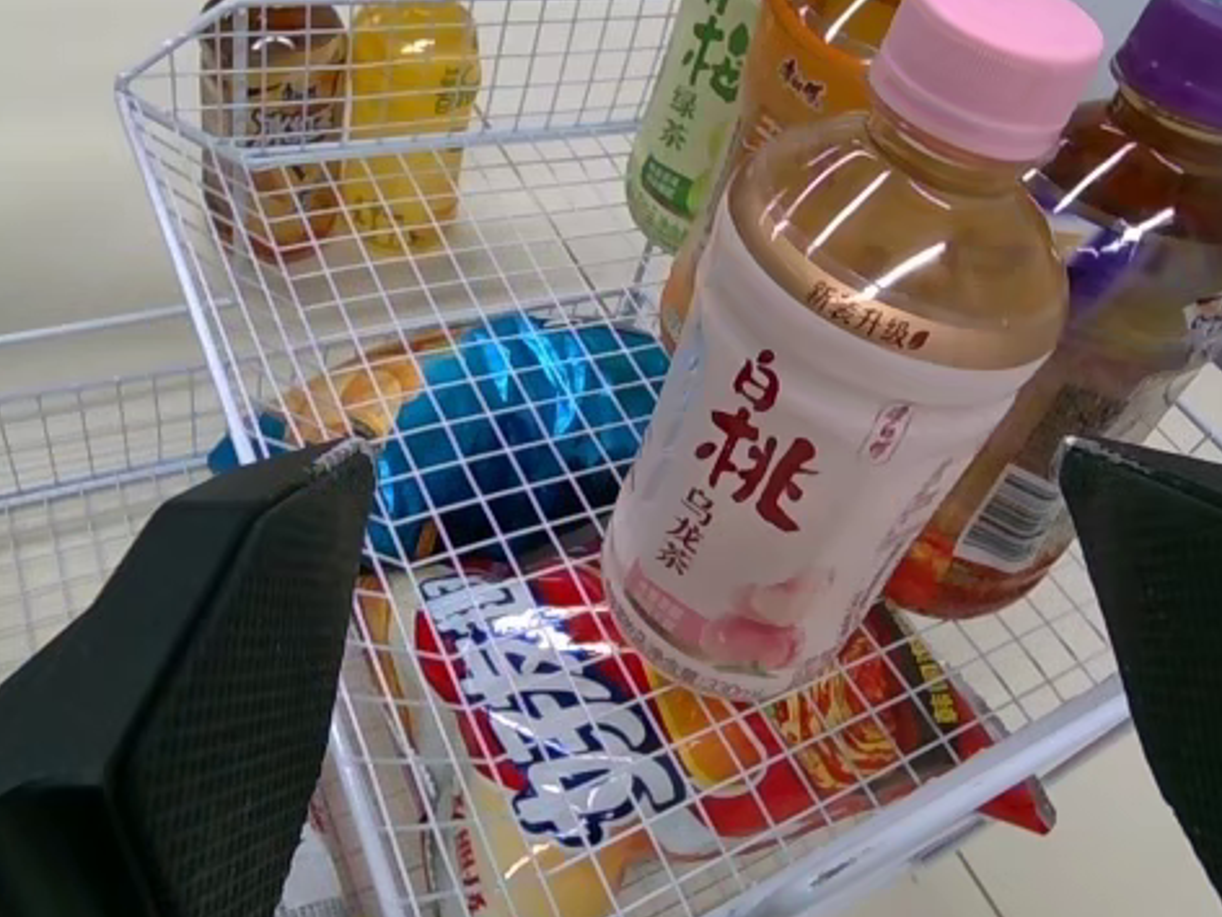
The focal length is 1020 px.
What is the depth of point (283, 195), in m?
0.461
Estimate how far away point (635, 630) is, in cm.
24.4
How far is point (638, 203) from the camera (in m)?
0.356
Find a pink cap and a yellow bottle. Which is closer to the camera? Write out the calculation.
Pink cap: at (985, 66), depth ~ 15.3 cm
Yellow bottle: at (415, 53), depth ~ 44.6 cm
Compare the depths: 15.3 < 44.6
Closer to the camera: pink cap
